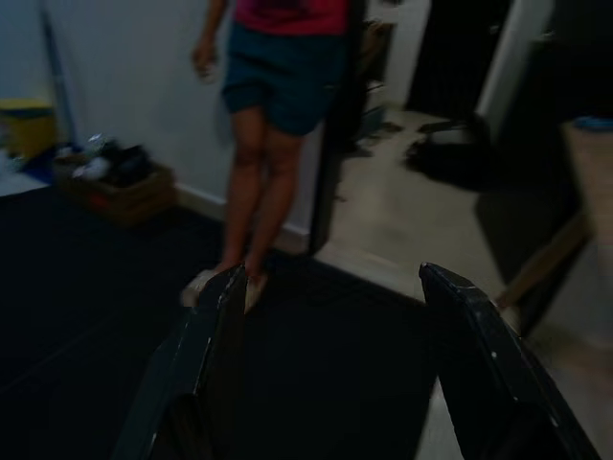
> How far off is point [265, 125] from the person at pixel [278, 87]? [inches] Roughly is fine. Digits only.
4
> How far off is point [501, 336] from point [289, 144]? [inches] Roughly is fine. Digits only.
39
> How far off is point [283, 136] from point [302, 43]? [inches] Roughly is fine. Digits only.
9
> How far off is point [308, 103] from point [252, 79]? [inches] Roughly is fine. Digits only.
6
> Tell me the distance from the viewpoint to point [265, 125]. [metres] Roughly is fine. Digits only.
1.03
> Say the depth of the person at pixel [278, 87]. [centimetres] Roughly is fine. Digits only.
96
